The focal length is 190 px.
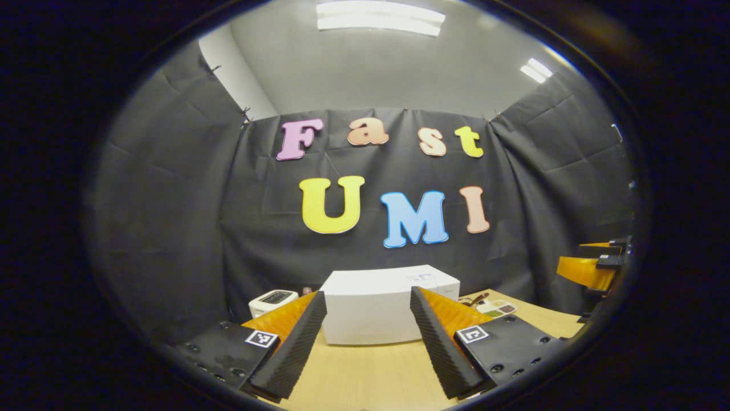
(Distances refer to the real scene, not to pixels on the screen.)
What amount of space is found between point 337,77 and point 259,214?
2.214m

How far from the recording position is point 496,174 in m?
1.035

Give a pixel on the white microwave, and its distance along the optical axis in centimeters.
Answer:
(388, 305), 46.4 centimeters

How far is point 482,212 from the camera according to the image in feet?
3.165

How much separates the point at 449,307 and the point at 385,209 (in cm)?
86.2

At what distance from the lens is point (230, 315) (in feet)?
2.230

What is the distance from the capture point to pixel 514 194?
963 mm

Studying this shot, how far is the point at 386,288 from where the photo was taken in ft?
1.635

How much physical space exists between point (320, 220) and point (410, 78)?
2.296m

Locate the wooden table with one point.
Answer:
(365, 371)

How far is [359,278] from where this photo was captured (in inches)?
25.18

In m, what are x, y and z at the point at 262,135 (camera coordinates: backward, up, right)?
(-1.047, 0.598, -0.727)

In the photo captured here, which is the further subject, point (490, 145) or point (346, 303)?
point (490, 145)

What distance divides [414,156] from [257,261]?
1.131 meters

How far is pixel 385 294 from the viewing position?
0.466 meters

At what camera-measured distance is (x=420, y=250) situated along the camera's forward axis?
91.0 cm

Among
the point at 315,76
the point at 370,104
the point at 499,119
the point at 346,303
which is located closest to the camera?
the point at 346,303

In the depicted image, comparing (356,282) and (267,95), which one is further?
(267,95)

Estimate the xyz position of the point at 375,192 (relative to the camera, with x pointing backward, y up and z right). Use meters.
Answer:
(-0.975, 0.105, 0.057)
